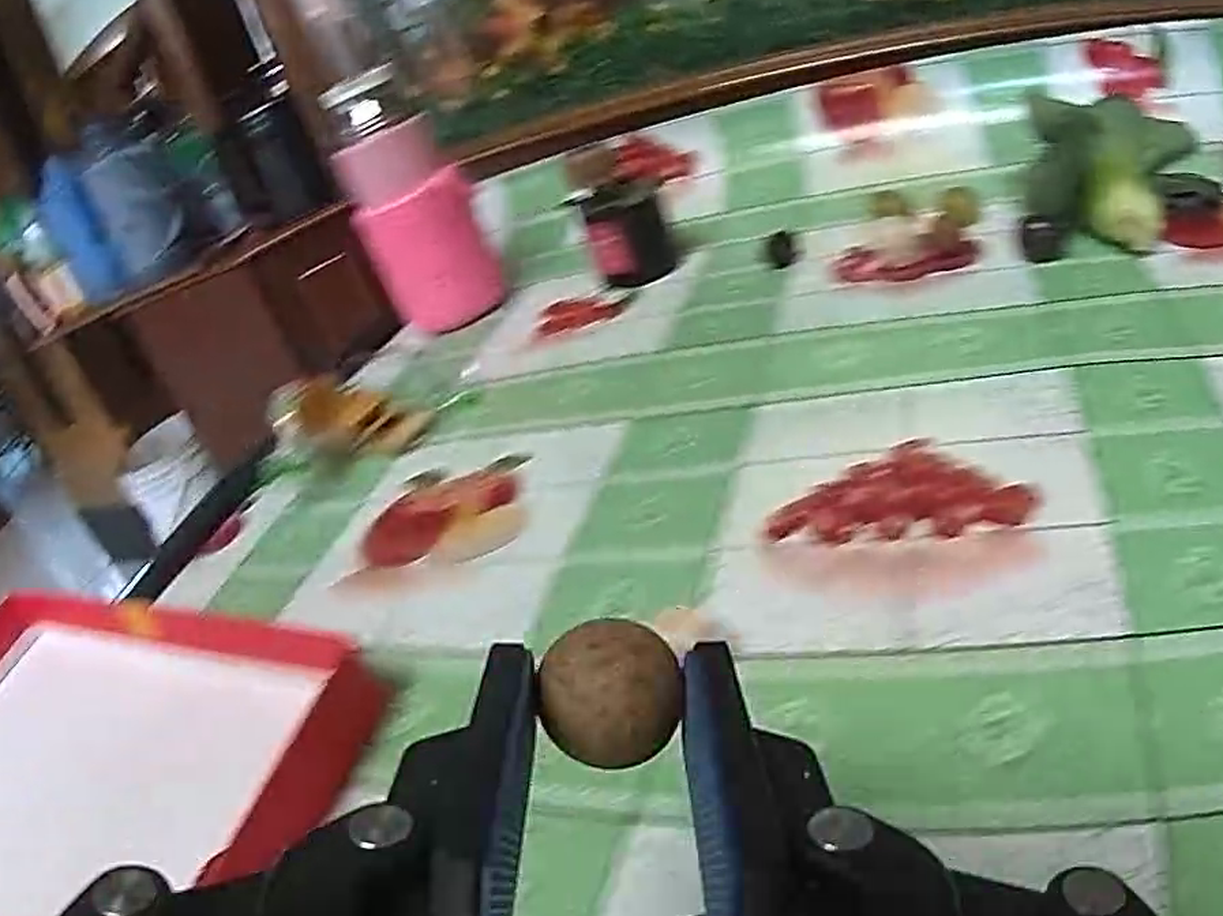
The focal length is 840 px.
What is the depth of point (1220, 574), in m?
0.196
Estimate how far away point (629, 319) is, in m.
0.481
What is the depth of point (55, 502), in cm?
301.3
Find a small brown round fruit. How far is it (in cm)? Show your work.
Location: (607, 684)
Edges: (610, 619), (610, 769)
Size in the image = 769 − 619 = 150 px
Actual size ≈ 2.1 cm
Depth = focal length × actual size / size in the image = 840 × 2.1 / 150 = 11.8 cm
